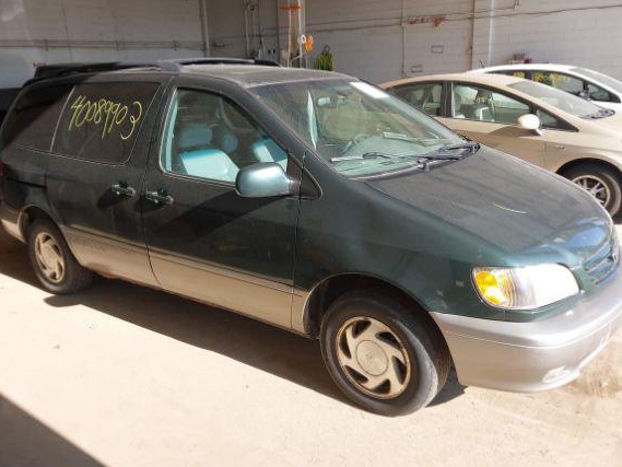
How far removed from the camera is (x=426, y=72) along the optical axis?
15153 mm

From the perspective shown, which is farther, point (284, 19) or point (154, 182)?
point (284, 19)

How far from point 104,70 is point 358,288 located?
2595 mm

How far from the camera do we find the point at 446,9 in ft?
47.1

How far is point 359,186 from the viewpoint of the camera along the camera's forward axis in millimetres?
2725

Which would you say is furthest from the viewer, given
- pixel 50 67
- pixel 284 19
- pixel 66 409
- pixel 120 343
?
pixel 284 19

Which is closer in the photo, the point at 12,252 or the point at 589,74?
the point at 12,252

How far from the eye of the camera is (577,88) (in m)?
8.87

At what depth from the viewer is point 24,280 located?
4877 mm

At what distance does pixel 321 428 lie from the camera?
2797 millimetres

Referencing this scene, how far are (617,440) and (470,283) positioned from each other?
1075 millimetres

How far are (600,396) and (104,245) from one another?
309 centimetres

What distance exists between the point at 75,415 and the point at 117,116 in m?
1.85

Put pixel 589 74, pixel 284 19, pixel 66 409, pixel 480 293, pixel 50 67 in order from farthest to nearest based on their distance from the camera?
pixel 284 19 > pixel 589 74 > pixel 50 67 > pixel 66 409 > pixel 480 293

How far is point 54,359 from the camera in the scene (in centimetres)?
353

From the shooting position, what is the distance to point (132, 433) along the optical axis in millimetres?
2818

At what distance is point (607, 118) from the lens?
6.34 m

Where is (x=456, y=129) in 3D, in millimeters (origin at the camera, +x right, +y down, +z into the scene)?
(1682, -1202, 6564)

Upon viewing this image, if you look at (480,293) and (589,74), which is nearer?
(480,293)

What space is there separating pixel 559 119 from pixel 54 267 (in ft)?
17.0

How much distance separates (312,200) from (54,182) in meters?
2.16

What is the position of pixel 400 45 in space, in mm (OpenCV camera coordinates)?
(2422, -5083, 15317)

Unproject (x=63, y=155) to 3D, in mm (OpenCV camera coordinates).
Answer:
(-1728, -543, 3926)
